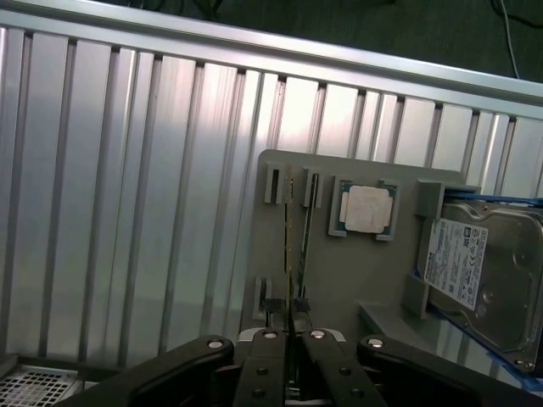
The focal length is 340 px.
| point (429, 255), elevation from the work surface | 34mm |
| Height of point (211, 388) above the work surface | 237mm |
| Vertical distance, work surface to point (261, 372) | 247mm |
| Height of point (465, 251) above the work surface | 84mm |
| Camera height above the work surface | 330mm |
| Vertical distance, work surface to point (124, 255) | 0mm |
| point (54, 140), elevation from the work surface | 0mm |
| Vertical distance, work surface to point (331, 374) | 252mm |
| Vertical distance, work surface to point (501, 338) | 130mm |
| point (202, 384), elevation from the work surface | 239mm |
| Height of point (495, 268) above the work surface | 116mm |
